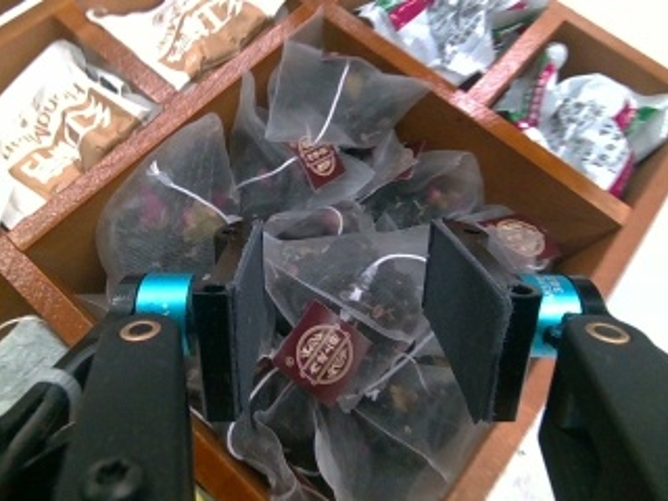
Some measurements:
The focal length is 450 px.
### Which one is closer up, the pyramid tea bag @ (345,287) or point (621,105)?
the pyramid tea bag @ (345,287)

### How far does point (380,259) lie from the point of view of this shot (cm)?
around 12.4 centimeters

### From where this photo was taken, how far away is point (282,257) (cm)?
around 12.4 centimeters

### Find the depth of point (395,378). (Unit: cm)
around 12.4 centimeters

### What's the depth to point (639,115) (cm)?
around 16.2 centimeters

